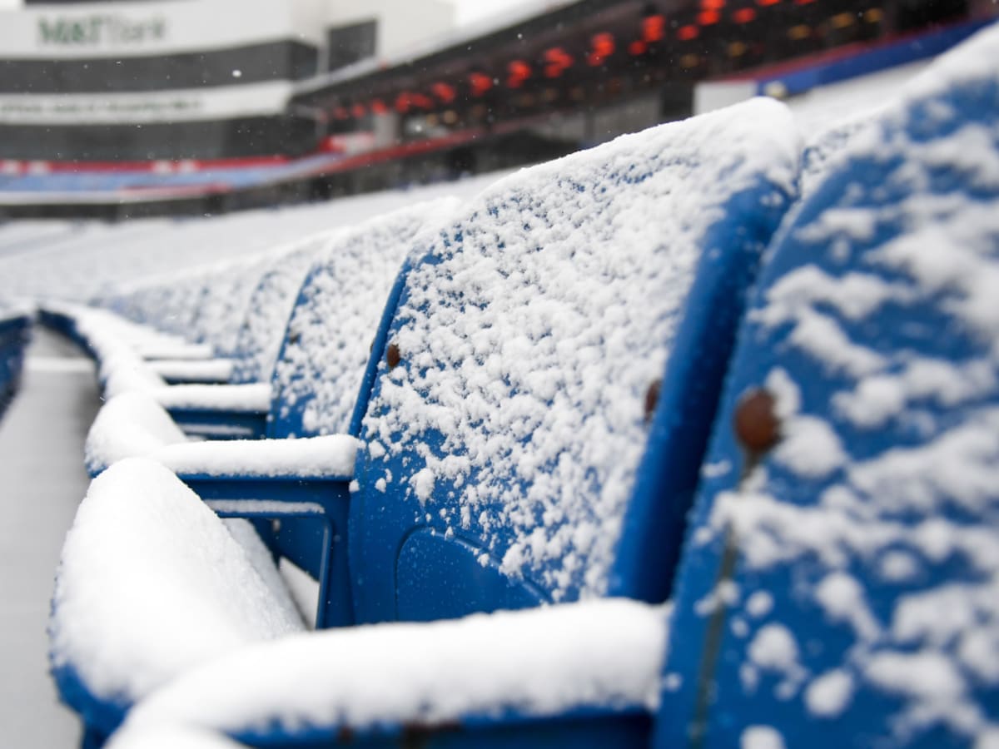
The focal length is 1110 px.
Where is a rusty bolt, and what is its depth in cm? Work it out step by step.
Location: (756, 420)
Edges: (755, 388), (758, 451)
Size in pixels = sqrt((758 - 755)^2 + (451 - 388)^2) = 63 px
Real size ≈ 2.3 cm
Depth = focal length * real size / size in pixels = 1110 * 2.3 / 63 = 40.5 cm
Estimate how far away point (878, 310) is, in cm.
38.5
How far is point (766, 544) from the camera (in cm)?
39.0
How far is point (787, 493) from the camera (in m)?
0.391
